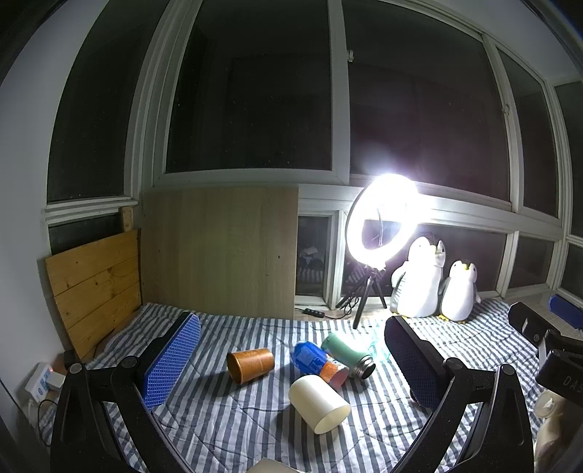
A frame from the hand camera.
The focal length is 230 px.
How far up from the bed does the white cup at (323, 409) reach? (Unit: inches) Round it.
3 inches.
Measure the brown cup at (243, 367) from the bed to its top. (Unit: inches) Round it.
3 inches.
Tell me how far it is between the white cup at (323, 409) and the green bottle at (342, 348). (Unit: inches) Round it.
7 inches.
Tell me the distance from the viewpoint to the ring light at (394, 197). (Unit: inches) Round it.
26 inches.
